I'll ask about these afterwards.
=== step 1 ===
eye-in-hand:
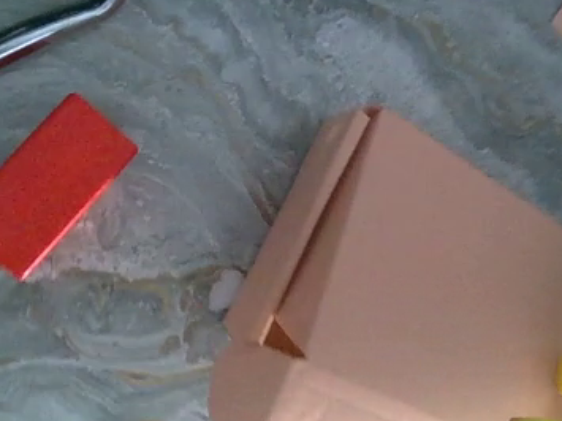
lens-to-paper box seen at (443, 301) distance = 231 mm
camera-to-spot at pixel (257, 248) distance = 271 mm
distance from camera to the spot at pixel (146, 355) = 258 mm
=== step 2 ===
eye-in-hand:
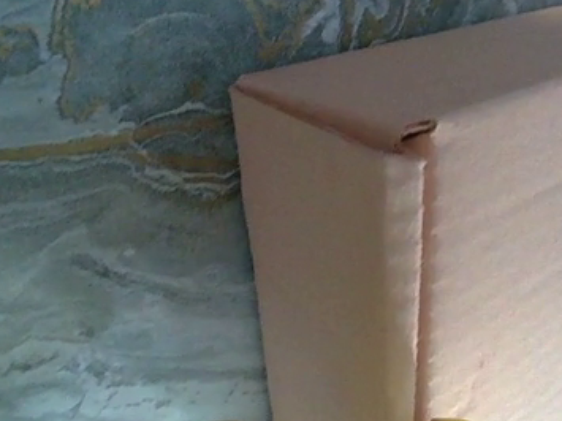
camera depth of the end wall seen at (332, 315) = 94 mm
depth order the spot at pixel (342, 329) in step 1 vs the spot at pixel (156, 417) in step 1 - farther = the spot at pixel (156, 417) in step 1
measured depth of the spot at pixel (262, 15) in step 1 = 264 mm
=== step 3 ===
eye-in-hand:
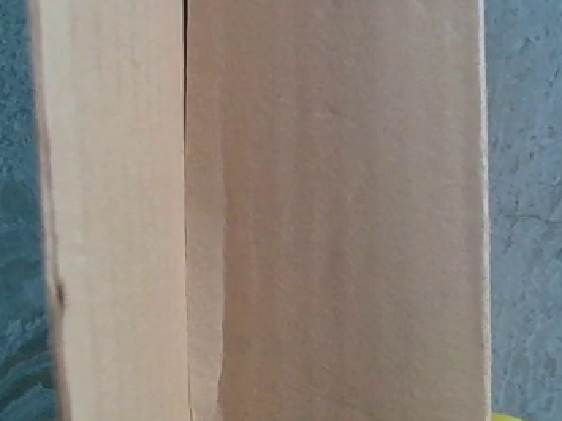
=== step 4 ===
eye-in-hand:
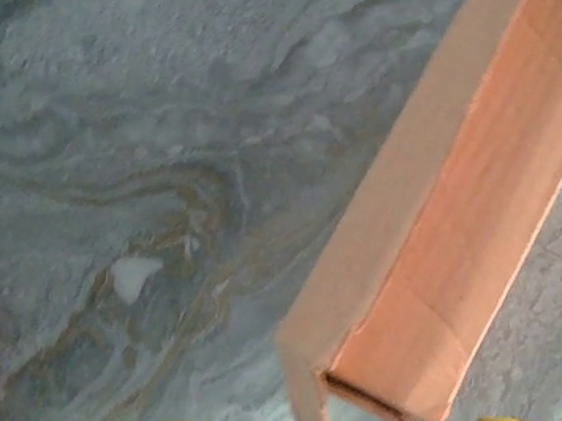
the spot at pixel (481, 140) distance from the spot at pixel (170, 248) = 151 mm
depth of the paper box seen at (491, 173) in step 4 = 161 mm
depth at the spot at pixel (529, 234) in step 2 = 92 mm
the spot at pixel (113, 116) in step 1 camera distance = 247 mm
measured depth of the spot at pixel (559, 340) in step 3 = 168 mm
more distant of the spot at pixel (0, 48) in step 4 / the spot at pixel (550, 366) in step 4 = the spot at pixel (0, 48) in step 4
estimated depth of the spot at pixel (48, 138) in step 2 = 91 mm
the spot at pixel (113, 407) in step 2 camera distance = 111 mm
